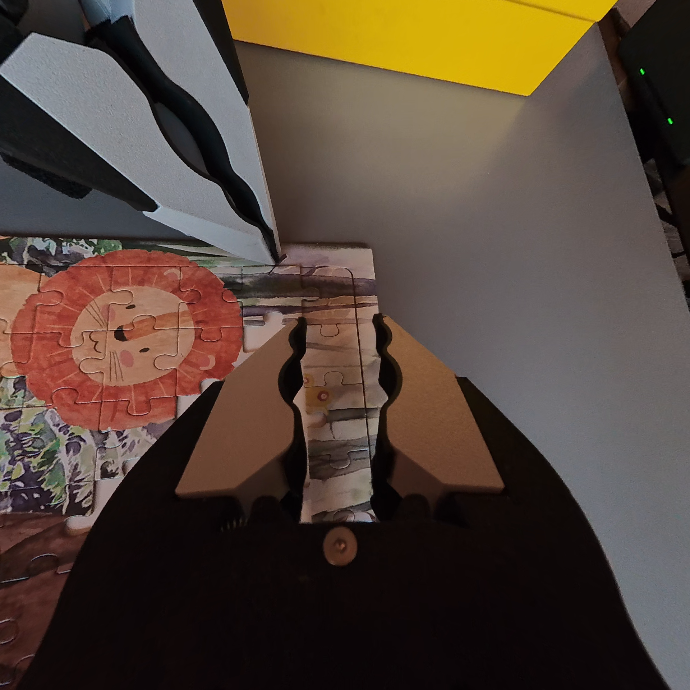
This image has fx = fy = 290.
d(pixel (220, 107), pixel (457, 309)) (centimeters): 15
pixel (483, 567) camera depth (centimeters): 5
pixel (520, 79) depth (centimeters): 21
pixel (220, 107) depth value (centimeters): 11
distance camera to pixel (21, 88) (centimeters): 7
